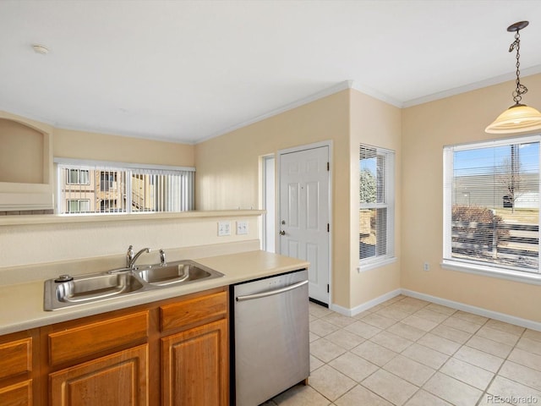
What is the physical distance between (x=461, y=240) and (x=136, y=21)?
4.11 m

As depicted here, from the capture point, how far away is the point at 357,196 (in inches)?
129

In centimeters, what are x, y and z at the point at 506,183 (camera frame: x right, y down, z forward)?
(263, -22, 310)

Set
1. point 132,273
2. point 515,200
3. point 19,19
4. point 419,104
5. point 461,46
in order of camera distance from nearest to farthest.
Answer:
point 132,273
point 19,19
point 461,46
point 515,200
point 419,104

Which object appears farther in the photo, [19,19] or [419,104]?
[419,104]

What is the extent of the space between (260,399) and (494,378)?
179 centimetres

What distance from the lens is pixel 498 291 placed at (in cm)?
310

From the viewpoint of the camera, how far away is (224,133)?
539cm

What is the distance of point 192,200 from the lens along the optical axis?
649cm

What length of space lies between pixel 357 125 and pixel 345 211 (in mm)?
1021

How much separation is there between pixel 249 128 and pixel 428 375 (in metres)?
3.97

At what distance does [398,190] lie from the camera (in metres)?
3.89

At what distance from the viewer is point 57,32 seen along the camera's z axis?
223 centimetres

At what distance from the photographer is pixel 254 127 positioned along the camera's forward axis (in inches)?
182

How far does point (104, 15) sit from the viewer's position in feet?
6.64

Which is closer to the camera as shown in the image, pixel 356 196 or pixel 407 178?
pixel 356 196

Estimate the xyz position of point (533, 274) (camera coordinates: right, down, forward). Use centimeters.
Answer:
(276, 75, 292)

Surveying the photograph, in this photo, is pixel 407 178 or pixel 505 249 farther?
pixel 407 178

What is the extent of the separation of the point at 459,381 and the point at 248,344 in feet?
5.43

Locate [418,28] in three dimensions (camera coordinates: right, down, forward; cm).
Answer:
(117, -138, 220)

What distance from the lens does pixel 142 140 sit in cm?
580

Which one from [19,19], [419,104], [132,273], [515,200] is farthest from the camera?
[419,104]

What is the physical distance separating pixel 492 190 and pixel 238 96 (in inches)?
128
